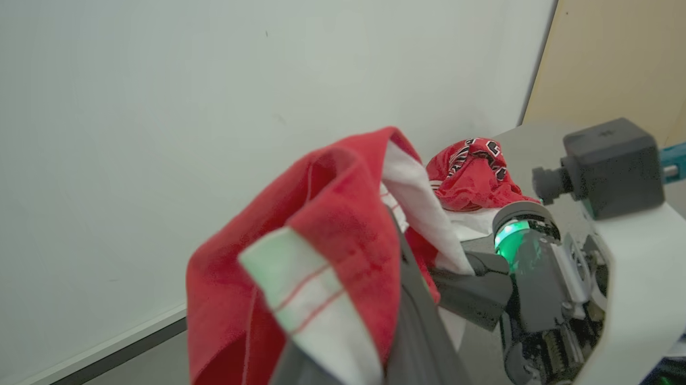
1. Determine whether the pale wall at column 129, row 64 is located at a distance greater than 30 cm from the camera.
a) No b) Yes
b
2. Determine whether pixel column 372, row 91 is located at a distance greater than 200 cm from the camera.
a) No b) Yes
a
3. Determine whether pixel column 263, row 20 is located at a distance greater than 100 cm from the camera.
a) No b) Yes
a
